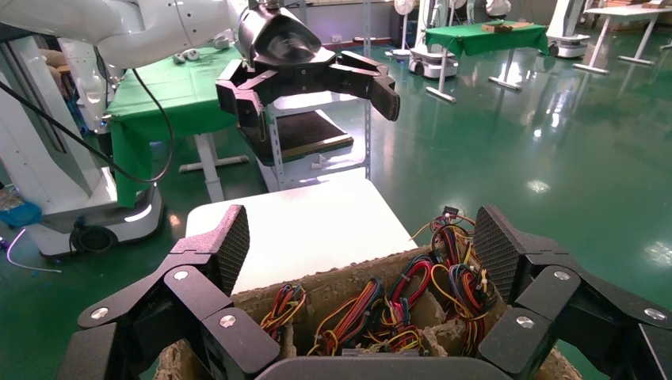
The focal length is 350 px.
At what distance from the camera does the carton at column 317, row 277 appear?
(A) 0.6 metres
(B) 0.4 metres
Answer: (B)
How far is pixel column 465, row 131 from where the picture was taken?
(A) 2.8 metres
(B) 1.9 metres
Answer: (A)
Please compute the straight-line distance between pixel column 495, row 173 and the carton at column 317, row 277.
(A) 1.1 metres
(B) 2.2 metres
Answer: (B)
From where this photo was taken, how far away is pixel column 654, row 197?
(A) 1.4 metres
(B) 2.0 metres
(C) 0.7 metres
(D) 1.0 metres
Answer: (B)
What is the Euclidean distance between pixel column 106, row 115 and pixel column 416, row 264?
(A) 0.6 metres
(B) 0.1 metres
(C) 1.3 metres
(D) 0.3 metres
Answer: (C)
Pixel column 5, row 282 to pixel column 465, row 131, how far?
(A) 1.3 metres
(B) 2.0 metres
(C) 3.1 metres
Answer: (C)
